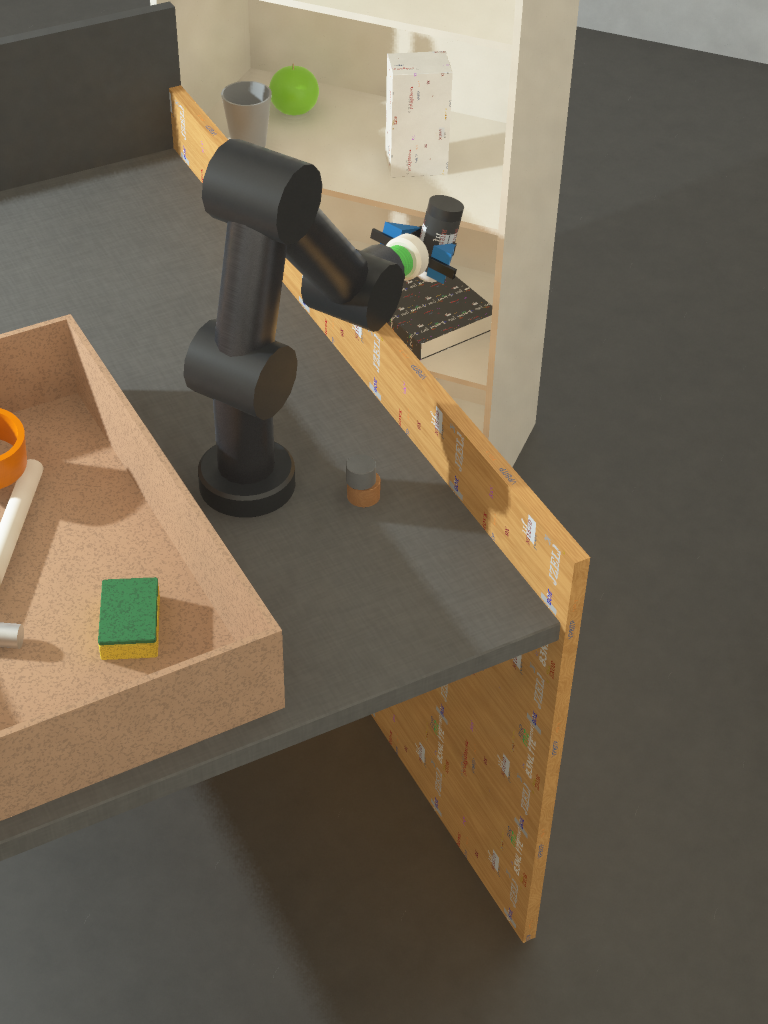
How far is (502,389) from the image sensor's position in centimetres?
271.6

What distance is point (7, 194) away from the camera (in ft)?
7.998

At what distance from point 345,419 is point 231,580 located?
0.412 m

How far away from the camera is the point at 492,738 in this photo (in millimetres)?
2114

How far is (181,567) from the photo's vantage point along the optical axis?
1870 mm

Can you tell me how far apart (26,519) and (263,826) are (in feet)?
2.265

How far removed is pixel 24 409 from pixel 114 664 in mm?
458

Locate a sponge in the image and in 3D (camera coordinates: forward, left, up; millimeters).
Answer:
(129, 618), at (1769, 276, -115)

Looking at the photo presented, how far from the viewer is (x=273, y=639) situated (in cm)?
164.5

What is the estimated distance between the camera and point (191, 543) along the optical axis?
182.3 cm

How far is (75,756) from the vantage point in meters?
1.608

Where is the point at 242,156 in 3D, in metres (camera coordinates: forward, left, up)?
(1.716, 0.149, 0.374)

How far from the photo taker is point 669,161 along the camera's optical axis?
3748mm

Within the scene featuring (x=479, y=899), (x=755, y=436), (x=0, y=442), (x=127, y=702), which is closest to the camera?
(x=127, y=702)

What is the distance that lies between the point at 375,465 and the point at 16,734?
0.574 m

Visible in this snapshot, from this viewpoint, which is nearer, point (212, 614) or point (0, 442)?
point (212, 614)

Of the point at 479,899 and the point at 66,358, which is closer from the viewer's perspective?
the point at 66,358

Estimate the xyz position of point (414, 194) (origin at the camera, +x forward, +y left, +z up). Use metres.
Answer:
(2.509, -0.047, 0.488)
